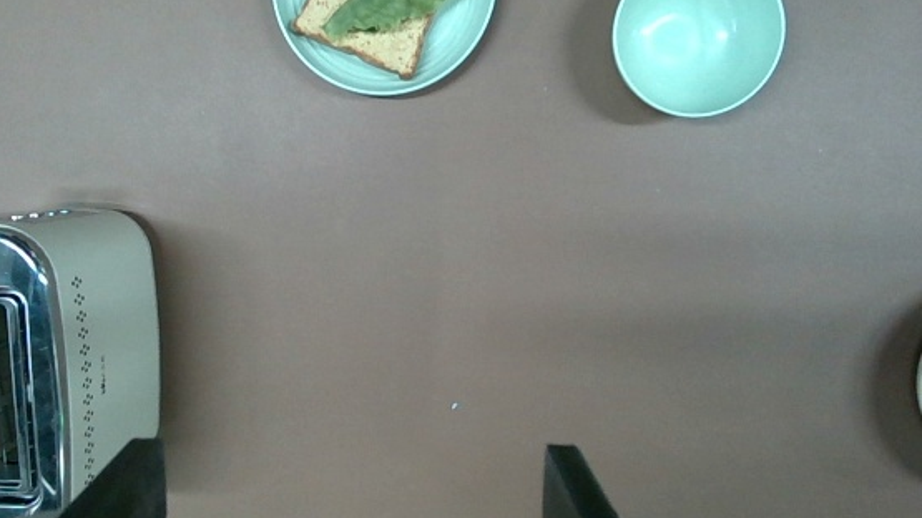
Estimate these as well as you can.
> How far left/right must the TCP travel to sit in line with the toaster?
24.2 cm left
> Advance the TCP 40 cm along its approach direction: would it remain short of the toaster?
No
